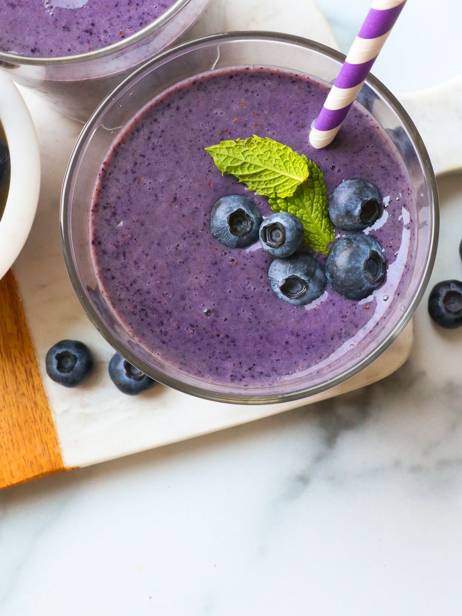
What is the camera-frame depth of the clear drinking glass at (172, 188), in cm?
34.0
